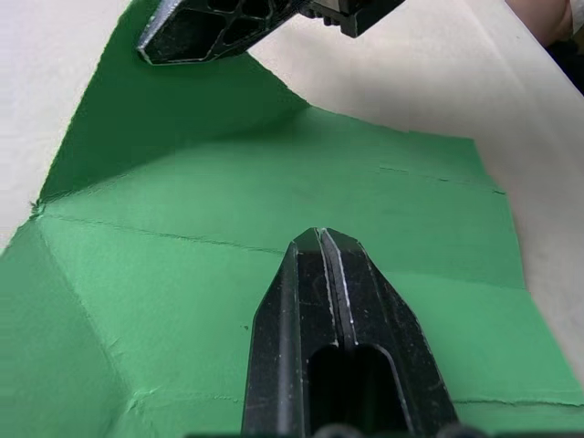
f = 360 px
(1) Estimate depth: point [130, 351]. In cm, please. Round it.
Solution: 8 centimeters.
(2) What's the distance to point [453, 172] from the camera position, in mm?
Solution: 160 millimeters.
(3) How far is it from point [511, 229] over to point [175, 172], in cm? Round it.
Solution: 13 centimeters.
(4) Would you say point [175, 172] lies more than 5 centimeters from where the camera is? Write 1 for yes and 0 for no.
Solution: 1
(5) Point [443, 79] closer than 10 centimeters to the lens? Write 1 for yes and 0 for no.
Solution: 0
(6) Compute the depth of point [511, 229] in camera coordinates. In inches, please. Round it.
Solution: 6 inches.
